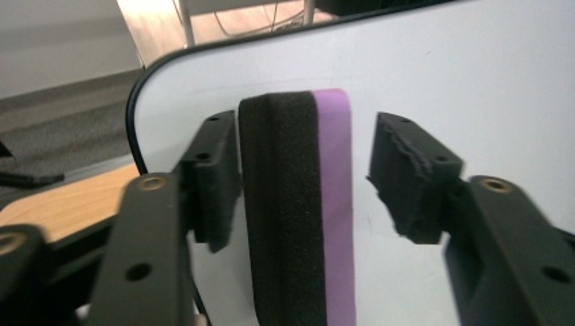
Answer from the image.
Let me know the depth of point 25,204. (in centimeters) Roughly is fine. 37 cm
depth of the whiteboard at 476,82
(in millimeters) 190 mm
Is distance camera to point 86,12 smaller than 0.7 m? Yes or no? no
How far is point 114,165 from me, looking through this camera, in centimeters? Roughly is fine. 116 cm
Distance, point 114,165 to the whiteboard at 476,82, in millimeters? 1266 mm
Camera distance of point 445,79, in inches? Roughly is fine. 7 in
